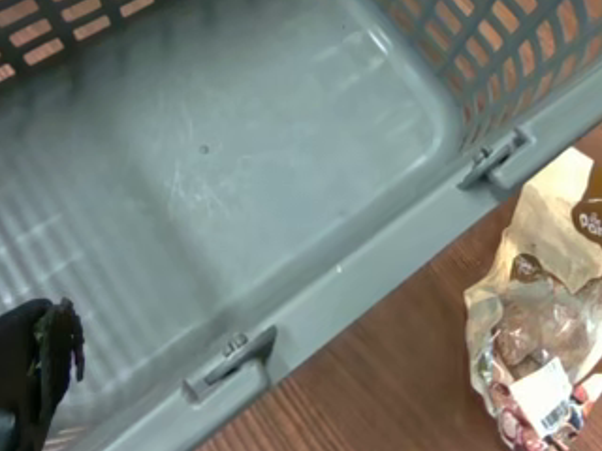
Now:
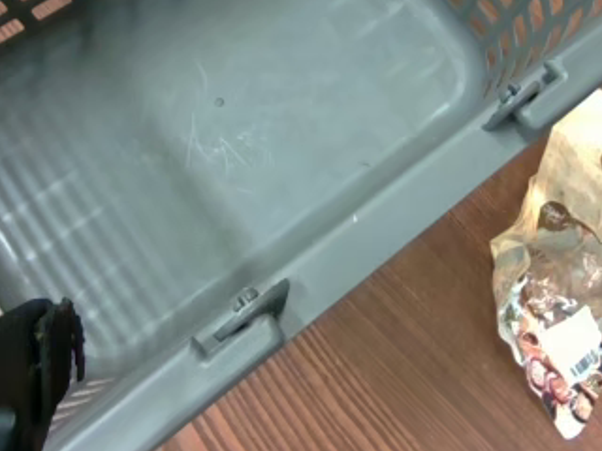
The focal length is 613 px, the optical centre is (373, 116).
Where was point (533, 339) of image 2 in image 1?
[505, 390]
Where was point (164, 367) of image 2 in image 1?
[157, 408]
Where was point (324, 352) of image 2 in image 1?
[300, 402]
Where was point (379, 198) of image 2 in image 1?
[361, 250]
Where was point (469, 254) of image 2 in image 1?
[444, 305]
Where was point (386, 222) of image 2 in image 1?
[368, 273]
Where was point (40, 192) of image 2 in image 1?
[21, 235]
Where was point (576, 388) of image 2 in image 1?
[547, 440]
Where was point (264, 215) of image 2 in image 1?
[243, 262]
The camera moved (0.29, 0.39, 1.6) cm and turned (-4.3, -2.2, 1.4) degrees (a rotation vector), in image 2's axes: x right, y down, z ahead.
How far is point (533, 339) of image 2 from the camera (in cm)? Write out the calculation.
In image 1: (505, 390)
Lens distortion: small
Corrected for the turn = (505, 390) rotated by (4.3, 2.2, -1.4) degrees = (532, 335)
Disparity in y = 335 - 339 = -4 px, too small to triangulate
Estimated depth ≈ 40.3 cm
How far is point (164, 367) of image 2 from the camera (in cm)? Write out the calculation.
In image 1: (157, 408)
Lens distortion: small
Corrected for the turn = (157, 408) rotated by (4.3, 2.2, -1.4) degrees = (196, 355)
Disparity in x = 196 - 164 = 32 px
Pixels from centre = 196 - 373 = -177 px
Depth = (focal length × move right - pixels from centre × move ahead) / disparity = (613 × 0.29 - (-177) × 1.6) / 32 = (177.77 - (-283.2)) / 32 = 460.97 / 32 = 14.4 cm
